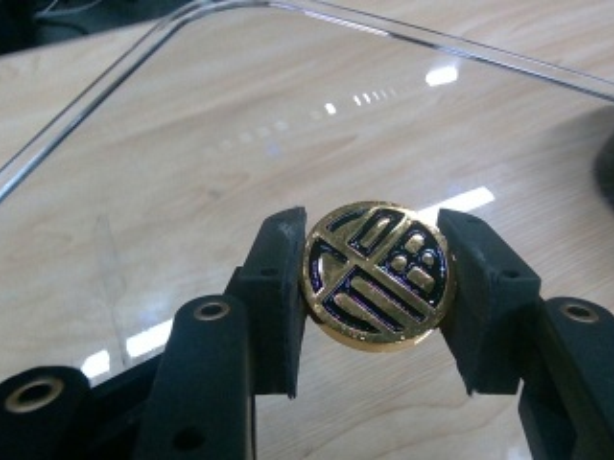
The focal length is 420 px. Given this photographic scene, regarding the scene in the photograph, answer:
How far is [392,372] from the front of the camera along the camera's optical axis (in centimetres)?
17.8

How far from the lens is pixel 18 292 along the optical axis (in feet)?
0.688

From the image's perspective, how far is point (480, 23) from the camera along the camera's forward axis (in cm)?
32.5

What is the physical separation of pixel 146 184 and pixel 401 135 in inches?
6.16

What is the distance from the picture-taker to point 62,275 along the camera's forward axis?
0.702 ft

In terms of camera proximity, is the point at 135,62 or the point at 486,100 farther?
the point at 135,62

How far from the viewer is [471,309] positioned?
79 millimetres

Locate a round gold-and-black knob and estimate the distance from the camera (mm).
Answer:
(377,276), 87 mm

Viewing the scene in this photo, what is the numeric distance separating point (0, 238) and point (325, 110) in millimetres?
199

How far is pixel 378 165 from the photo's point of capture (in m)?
0.245

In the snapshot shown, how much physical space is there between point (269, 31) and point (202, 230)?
0.625ft

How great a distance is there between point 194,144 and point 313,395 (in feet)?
0.546

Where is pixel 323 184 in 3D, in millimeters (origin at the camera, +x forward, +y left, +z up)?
(239, -10, 26)

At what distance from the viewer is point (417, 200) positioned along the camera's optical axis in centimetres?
23.0

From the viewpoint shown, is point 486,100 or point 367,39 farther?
point 367,39

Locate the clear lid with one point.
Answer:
[213,144]

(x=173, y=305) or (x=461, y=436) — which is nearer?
(x=461, y=436)

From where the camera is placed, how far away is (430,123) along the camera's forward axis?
0.263 m

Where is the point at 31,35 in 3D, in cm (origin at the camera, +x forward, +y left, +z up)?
(136.0, 87.4, 62.0)
